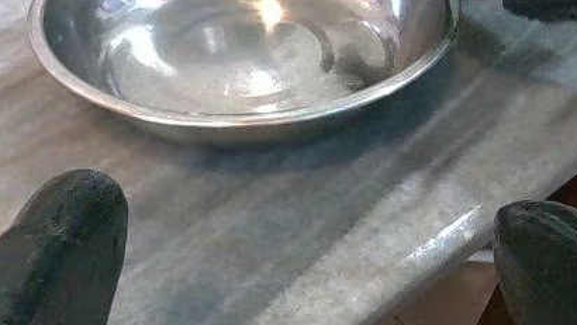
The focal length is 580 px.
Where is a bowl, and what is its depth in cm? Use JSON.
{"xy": [228, 37], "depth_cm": 22.8}
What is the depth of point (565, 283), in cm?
8.0
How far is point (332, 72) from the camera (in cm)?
21.2
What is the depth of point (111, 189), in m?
0.09
